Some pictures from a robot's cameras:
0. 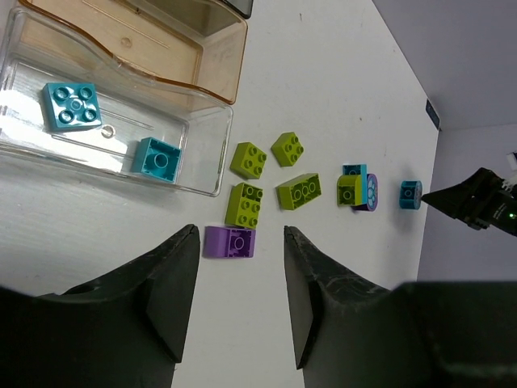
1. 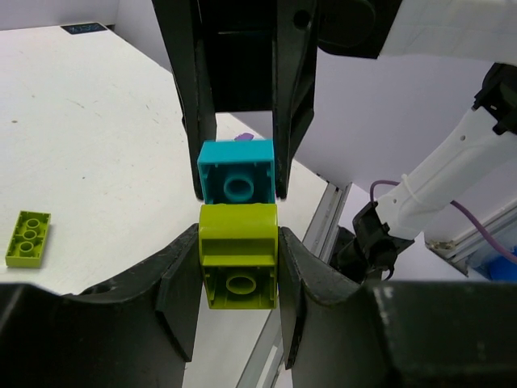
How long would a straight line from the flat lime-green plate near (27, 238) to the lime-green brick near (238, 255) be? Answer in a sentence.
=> That's roughly 339mm.
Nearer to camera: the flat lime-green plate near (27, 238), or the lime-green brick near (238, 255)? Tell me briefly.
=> The lime-green brick, by the look of it.
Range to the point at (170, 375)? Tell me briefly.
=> Maybe 78mm.
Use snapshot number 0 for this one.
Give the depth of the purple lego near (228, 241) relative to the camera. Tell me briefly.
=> Roughly 334mm.
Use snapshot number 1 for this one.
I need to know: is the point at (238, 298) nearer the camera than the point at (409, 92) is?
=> yes
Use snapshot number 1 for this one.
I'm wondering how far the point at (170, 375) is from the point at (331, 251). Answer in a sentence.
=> The distance is about 548mm.
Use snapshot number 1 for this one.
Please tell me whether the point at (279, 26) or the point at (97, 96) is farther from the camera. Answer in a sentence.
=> The point at (97, 96) is deeper.
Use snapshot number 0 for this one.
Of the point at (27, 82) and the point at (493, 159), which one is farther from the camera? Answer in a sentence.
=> The point at (493, 159), it's more distant.
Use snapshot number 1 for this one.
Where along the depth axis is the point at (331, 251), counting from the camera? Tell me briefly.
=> Estimated at 596mm.
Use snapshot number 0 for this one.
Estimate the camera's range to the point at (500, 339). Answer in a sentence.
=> I'd estimate 30mm.
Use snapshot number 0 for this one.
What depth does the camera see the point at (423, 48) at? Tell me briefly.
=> Depth: 651mm.
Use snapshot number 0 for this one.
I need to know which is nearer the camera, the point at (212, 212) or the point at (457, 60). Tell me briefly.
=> The point at (212, 212).
